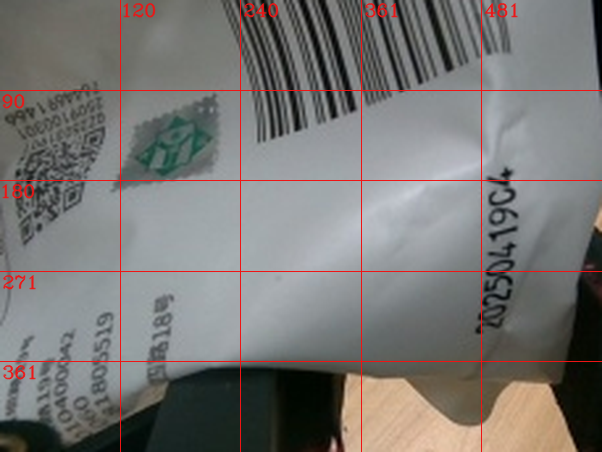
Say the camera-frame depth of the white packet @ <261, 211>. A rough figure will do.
Estimated at 71 millimeters.
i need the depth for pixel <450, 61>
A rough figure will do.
62 millimeters or so.
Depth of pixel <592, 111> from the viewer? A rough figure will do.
Somewhere near 62 millimeters.
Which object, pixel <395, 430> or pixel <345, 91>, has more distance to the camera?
My answer is pixel <395, 430>.
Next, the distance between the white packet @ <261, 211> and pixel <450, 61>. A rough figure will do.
Approximately 29 millimeters.
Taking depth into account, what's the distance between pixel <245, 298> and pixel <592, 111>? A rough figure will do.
roughly 46 millimeters
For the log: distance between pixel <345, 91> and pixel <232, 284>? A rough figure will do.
About 27 millimeters.
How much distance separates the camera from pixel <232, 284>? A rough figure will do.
Roughly 69 millimeters from the viewpoint.
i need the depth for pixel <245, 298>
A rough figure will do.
It's 67 millimeters away.
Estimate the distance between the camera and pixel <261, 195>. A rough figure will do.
Around 72 millimeters.
